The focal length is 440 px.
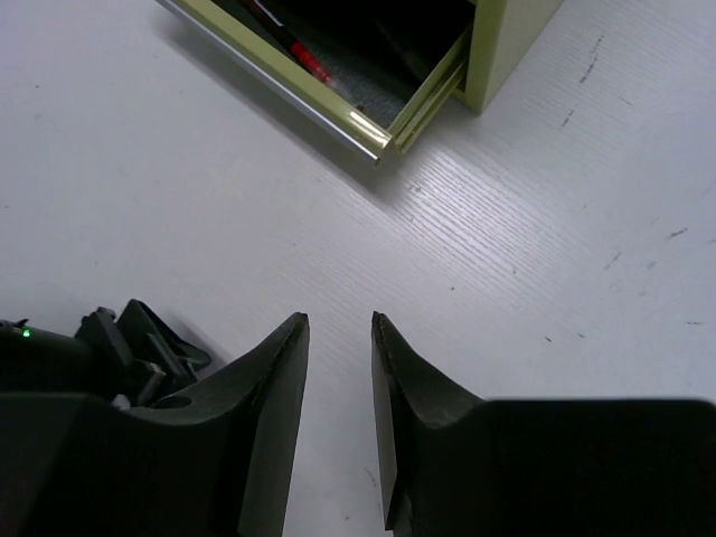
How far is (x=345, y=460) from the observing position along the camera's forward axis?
0.326 m

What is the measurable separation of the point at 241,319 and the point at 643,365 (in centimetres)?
29.0

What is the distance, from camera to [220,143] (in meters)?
0.352

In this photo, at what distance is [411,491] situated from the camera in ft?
0.205

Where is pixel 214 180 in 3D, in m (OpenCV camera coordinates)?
(-0.116, -0.076, 0.352)

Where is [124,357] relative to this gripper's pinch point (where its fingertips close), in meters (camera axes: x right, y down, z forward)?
(-0.116, 0.027, 0.079)

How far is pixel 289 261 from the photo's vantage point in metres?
0.338

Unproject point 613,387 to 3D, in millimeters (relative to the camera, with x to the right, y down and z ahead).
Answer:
(173, 76, 295)

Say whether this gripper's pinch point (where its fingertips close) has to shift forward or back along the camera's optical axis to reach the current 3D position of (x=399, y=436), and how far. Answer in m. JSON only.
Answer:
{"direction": "back", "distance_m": 0.093}

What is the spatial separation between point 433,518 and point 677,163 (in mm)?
333

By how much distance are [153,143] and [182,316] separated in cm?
14.6

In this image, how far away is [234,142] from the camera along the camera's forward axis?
35.0cm

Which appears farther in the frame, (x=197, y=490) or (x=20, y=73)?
(x=20, y=73)

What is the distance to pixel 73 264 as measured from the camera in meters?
0.373

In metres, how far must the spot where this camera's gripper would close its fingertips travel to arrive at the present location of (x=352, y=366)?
0.185

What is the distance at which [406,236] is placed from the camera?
32.3cm

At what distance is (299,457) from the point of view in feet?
1.089

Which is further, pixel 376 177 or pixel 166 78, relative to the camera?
pixel 166 78

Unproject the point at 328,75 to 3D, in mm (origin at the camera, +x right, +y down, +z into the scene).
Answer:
(-23, -152, 331)

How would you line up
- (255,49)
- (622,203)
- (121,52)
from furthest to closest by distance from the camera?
(121,52)
(622,203)
(255,49)

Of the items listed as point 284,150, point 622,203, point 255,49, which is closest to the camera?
point 255,49

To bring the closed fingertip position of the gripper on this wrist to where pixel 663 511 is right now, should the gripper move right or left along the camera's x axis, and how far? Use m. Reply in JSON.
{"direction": "right", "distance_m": 0.027}

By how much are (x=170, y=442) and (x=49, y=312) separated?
1.357 feet

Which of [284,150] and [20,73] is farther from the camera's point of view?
[20,73]

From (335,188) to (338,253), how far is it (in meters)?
0.050

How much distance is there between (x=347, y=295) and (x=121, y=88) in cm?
26.4

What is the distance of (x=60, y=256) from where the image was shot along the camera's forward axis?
14.79 inches
